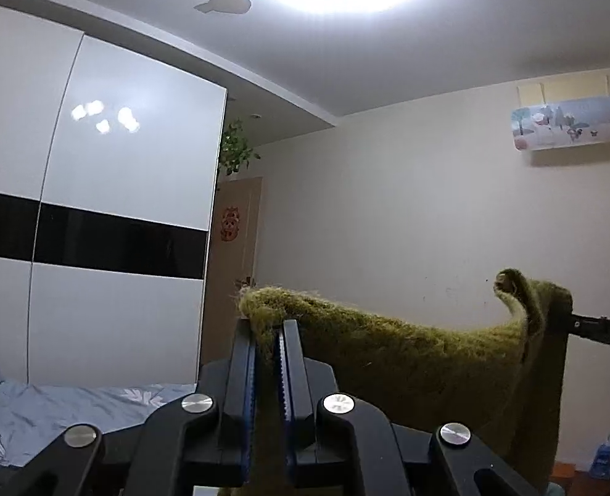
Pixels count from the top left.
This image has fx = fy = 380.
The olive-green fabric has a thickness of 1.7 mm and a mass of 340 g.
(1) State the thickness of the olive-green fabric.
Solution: 1.7 mm
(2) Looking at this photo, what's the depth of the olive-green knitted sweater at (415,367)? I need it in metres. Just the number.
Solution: 0.13
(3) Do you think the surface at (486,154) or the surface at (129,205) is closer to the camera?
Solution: surface at (129,205)
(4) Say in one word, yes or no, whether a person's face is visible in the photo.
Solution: No
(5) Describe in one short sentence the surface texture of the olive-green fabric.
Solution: It looks fuzzy, with loose fibers sticking out along its edge.
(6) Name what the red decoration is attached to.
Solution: The brown door
